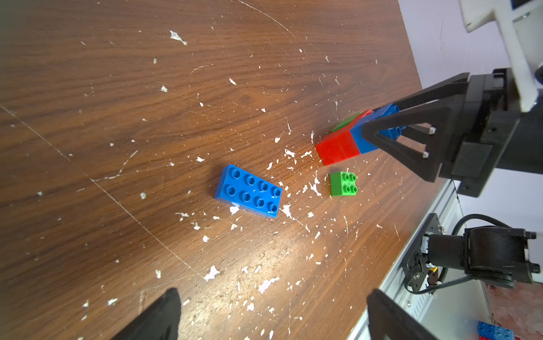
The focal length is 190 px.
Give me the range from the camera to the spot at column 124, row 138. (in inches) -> 6.0
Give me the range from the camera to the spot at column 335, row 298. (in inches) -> 10.4
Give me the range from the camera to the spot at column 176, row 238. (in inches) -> 6.5
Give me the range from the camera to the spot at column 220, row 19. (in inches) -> 8.5
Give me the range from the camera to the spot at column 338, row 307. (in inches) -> 10.4
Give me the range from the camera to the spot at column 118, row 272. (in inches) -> 5.6
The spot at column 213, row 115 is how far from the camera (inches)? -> 7.8
